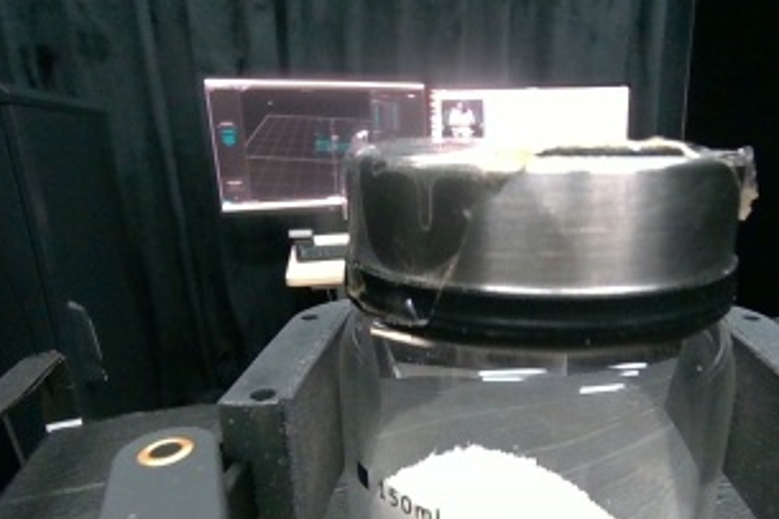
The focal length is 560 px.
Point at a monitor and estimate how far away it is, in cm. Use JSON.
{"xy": [284, 121], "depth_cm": 177.1}
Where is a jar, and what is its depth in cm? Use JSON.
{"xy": [537, 371], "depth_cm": 6.5}
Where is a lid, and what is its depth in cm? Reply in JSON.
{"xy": [563, 246], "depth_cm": 6.0}
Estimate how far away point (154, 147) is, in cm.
188.7
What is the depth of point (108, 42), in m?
1.780
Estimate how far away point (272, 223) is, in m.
2.009
